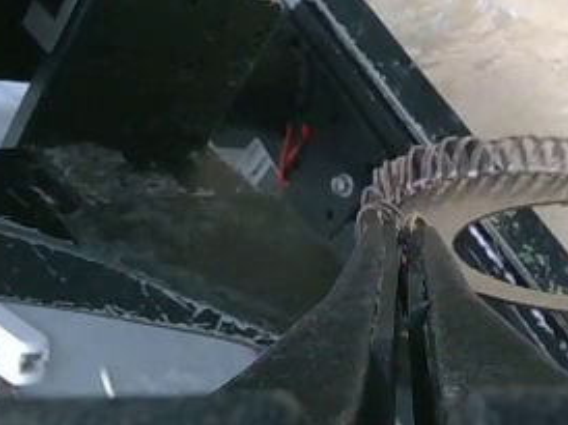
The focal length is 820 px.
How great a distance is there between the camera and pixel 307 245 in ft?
0.577

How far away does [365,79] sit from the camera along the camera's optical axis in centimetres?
47.7

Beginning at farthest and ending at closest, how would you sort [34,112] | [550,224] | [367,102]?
[367,102] → [550,224] → [34,112]

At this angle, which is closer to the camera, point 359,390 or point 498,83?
point 359,390

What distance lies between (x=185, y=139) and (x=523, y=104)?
10.17 inches

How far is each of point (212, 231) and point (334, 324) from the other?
70mm

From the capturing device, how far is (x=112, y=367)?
0.657 m

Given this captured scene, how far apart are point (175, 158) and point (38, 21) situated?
0.040 meters

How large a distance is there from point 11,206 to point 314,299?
5.6cm

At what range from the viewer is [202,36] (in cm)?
17.2

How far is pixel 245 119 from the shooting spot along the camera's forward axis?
487mm

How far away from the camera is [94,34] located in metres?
0.157

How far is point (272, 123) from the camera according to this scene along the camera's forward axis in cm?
49.7

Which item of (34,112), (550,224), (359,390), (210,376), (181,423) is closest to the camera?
(181,423)

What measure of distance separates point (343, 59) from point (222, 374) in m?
0.227

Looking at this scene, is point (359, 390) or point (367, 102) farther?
point (367, 102)

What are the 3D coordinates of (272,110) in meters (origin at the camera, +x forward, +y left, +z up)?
(0.491, 0.006, 0.061)

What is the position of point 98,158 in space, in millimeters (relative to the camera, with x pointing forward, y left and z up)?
(168, 36, 11)

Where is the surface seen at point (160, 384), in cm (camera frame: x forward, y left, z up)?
(61.4, 8.6, -12.2)

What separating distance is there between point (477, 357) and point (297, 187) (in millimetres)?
424

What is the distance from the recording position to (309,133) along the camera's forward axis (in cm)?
49.7

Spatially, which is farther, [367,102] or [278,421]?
[367,102]

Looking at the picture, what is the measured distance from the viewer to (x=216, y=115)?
0.190 metres
